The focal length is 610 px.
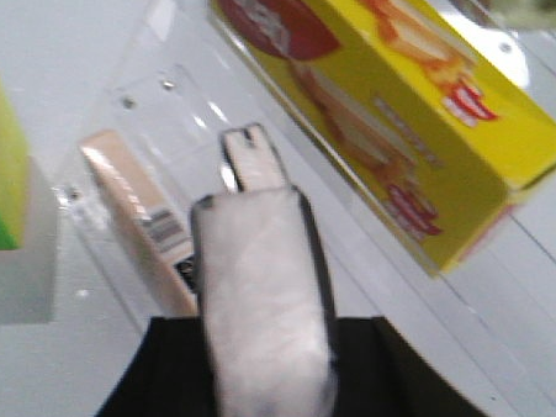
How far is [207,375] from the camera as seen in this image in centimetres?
9.8

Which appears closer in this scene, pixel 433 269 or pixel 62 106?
pixel 433 269

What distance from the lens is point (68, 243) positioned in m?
0.44

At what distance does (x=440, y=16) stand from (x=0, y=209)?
28.8 cm

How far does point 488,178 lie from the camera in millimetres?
229

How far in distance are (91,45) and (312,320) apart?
19.29 inches

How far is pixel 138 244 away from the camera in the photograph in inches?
14.89

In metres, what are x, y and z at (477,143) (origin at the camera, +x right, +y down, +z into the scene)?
(0.074, -0.024, 0.228)

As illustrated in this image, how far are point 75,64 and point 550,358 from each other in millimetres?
441

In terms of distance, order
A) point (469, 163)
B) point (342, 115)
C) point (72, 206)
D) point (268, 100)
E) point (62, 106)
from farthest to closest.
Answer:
1. point (62, 106)
2. point (72, 206)
3. point (268, 100)
4. point (342, 115)
5. point (469, 163)

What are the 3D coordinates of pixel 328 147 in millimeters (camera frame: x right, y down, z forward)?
(26, -31, 312)

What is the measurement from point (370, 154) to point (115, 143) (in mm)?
175

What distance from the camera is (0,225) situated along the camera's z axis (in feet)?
1.29

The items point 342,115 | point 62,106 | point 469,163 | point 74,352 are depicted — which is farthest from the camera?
point 62,106

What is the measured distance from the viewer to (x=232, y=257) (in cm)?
10.3

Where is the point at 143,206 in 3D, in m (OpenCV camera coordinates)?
(-0.081, -0.001, 0.361)

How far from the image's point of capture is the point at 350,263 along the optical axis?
465 mm

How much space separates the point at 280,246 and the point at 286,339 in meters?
0.02

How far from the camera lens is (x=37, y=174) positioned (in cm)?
45.9

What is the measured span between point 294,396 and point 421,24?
0.20 meters

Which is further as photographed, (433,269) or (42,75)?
(42,75)

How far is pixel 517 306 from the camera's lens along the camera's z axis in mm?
466

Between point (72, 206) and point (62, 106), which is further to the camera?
point (62, 106)
